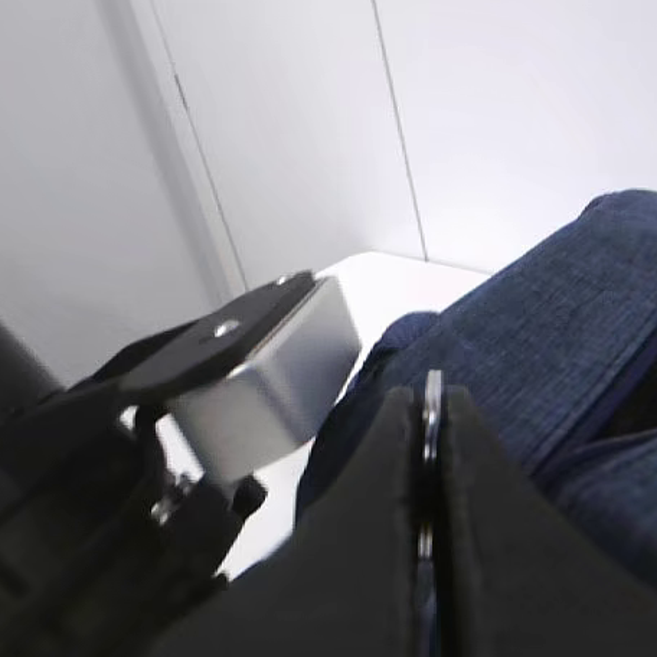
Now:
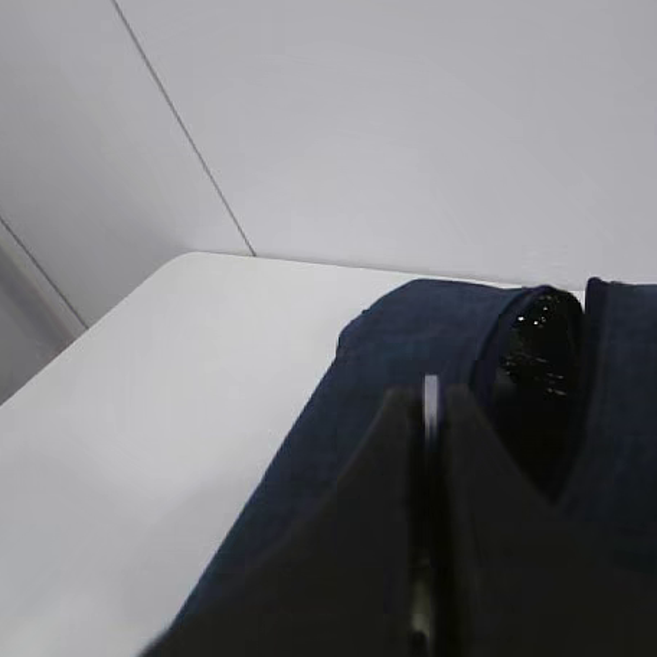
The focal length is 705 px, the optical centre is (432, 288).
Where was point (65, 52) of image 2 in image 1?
[324, 64]
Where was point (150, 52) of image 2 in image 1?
[395, 70]
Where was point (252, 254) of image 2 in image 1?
[425, 259]
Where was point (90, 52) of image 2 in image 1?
[344, 66]
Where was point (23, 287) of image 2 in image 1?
[217, 266]
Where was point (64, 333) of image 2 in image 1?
hidden
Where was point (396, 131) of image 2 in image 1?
[589, 155]
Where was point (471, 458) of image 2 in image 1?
on the gripper
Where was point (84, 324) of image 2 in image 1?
hidden
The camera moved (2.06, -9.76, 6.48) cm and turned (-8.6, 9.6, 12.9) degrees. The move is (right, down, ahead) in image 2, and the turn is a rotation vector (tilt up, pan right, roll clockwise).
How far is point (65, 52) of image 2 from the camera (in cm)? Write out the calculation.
Match in image 1: (324, 64)
Lens distortion: small
With the camera's turn undone = (324, 64) rotated by (8.6, -9.6, -12.9) degrees = (122, -25)
Parallax in y = -25 - 52 = -77 px
Pixels from centre = -25 - 288 = -313 px
Depth = (focal length * move down - pixels from centre * move ahead) / parallax = (705 * (-9.76) - (-313) * 6.48) / (-77) = (-6880.8 - (-2028.24)) / (-77) = -4852.56 / (-77) = 63.0 cm
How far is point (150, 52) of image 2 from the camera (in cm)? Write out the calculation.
Match in image 1: (395, 70)
Lens distortion: small
With the camera's turn undone = (395, 70) rotated by (8.6, -9.6, -12.9) degrees = (204, -31)
Parallax in y = -31 - 52 = -83 px
Pixels from centre = -31 - 288 = -319 px
Depth = (focal length * move down - pixels from centre * move ahead) / parallax = (705 * (-9.76) - (-319) * 6.48) / (-83) = (-6880.8 - (-2067.12)) / (-83) = -4813.68 / (-83) = 58.0 cm
